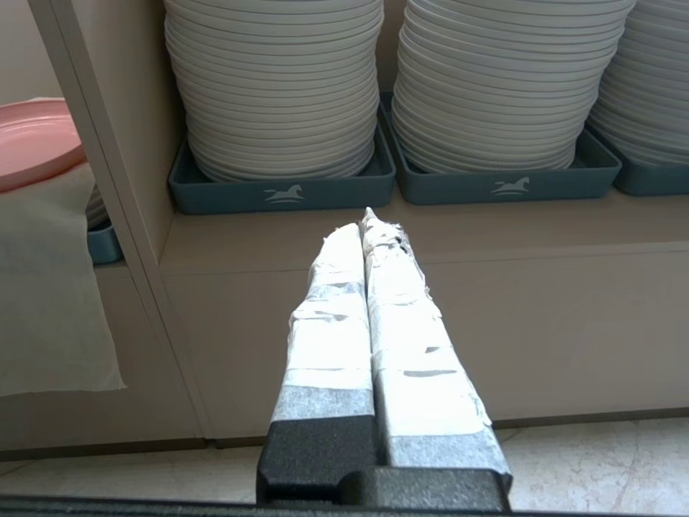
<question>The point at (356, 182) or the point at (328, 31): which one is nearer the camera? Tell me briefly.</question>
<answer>The closer one is the point at (328, 31).</answer>
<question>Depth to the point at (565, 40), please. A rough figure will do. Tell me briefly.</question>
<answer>Estimated at 18 inches.</answer>
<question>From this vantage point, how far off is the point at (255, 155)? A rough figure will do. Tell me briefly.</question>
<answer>It's about 20 inches away.</answer>
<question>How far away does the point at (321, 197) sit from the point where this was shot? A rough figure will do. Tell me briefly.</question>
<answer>Somewhere near 21 inches.</answer>
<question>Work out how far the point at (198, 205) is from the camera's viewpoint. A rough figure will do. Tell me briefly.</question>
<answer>Roughly 21 inches from the viewpoint.</answer>
